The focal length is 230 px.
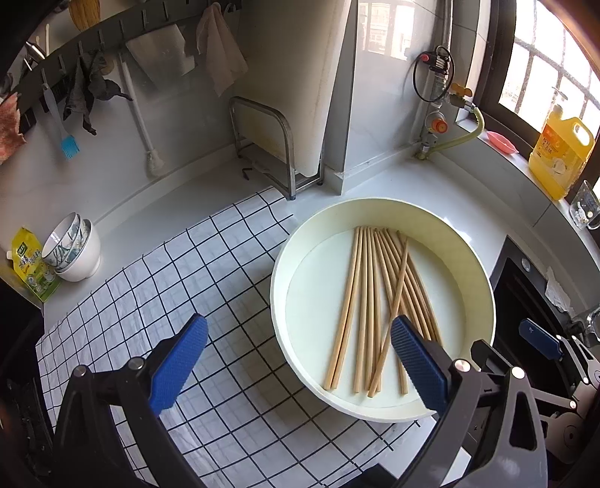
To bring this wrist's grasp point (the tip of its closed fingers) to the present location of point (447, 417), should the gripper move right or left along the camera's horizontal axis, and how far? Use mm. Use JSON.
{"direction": "right", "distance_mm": 41}

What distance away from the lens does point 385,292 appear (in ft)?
0.953

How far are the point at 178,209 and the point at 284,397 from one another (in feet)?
1.307

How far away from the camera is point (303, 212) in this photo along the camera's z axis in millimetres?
406

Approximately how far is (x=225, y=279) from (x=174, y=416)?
8.69 inches

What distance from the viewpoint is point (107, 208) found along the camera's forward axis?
37.2 cm

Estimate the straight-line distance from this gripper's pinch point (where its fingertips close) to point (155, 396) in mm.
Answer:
92

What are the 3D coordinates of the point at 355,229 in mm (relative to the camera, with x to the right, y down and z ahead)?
(86, -35, 347)

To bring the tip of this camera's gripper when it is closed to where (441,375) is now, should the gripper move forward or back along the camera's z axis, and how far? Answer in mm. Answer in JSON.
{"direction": "back", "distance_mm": 71}

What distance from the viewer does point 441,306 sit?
0.275 metres

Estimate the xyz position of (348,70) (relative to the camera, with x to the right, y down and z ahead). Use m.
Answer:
(0.072, -0.265, 0.253)

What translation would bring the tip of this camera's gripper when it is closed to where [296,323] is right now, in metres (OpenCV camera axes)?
(-0.003, 0.052, 0.140)

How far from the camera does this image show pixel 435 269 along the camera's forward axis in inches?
12.15

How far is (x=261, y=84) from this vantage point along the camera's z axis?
1.014 feet

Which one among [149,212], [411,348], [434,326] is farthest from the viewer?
[149,212]

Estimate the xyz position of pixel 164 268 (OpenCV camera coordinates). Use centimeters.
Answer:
(-22.5, 2.8, 33.5)

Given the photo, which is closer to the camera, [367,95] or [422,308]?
[422,308]

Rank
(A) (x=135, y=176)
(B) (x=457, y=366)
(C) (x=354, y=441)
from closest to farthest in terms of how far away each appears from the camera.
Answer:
(B) (x=457, y=366)
(C) (x=354, y=441)
(A) (x=135, y=176)

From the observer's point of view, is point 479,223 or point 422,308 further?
point 479,223

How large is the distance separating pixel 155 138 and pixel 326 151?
348mm

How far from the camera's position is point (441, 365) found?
64 mm

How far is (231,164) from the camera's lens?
50.2cm

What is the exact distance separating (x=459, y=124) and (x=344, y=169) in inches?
13.91

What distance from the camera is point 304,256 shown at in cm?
32.2

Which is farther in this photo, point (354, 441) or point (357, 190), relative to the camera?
point (357, 190)

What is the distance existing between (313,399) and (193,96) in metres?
0.553

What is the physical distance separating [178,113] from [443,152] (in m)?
0.629
